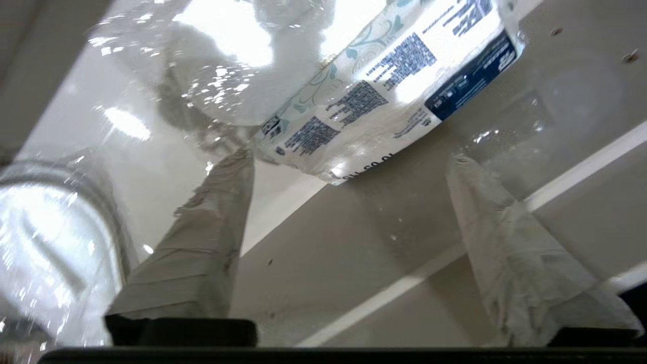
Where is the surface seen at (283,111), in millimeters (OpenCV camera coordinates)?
(-35, -58, 256)

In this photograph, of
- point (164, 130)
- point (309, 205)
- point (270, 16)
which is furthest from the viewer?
point (309, 205)

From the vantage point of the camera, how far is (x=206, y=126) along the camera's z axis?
0.289 meters

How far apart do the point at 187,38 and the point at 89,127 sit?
0.431 feet

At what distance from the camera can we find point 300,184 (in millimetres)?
344

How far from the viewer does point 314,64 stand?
9.23 inches

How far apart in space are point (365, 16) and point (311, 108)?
7.4cm

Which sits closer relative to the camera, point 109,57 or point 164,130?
point 109,57

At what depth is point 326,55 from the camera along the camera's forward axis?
228mm

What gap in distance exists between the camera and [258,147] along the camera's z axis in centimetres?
28.0

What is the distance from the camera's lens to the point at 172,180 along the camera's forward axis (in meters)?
0.320

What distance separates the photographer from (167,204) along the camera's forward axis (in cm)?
33.5

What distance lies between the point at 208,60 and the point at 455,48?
0.172 meters

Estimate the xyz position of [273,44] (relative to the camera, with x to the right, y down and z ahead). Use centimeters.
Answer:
(-3.7, -9.6, 22.0)

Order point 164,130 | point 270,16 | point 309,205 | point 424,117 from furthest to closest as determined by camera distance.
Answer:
point 309,205
point 164,130
point 424,117
point 270,16

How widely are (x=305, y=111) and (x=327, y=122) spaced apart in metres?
0.019

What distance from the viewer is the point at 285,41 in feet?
0.715

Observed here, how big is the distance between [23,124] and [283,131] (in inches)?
8.66

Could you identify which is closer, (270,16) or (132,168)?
(270,16)

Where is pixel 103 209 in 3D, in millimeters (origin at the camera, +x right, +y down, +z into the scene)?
(-228, 24, 327)

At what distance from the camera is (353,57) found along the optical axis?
0.732 feet
